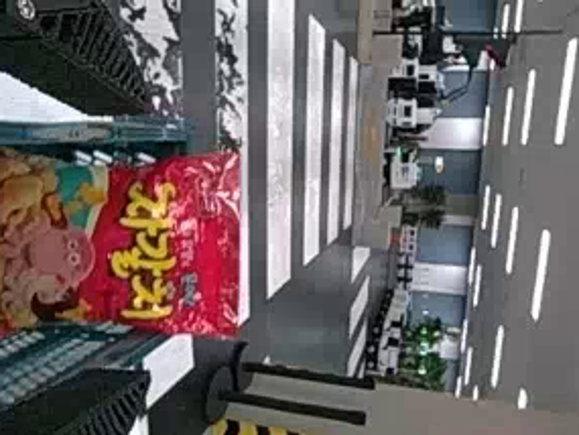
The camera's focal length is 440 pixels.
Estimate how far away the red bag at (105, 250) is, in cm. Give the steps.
True size ≈ 14.0 cm
Edges: (105, 167), (105, 320)
Size in pixels = 320 - 167 = 153 px
Distance = focal length * true size / size in pixels = 440 * 14.0 / 153 = 40.3 cm
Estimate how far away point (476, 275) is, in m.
12.553
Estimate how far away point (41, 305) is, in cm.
38.1
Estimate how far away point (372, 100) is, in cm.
695.0
